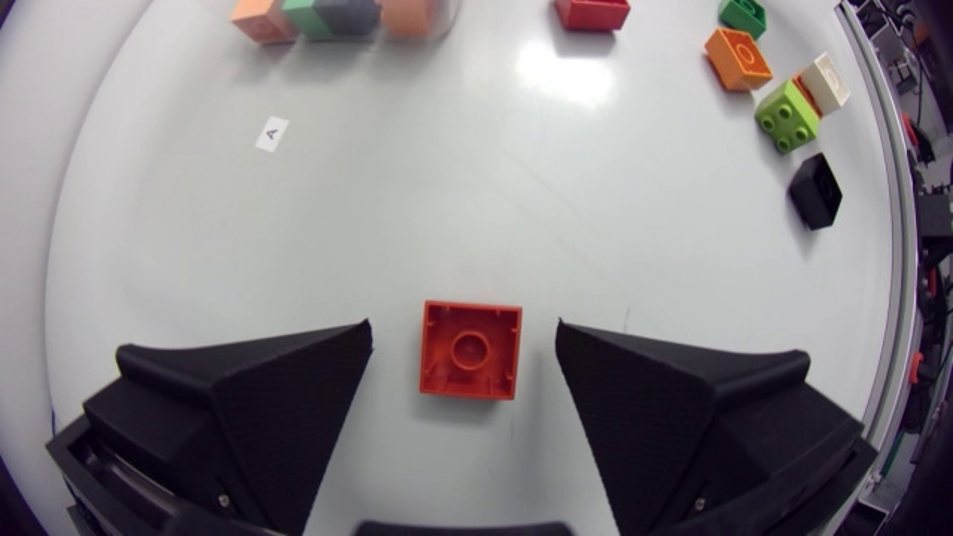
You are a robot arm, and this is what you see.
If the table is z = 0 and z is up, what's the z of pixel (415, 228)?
0 mm
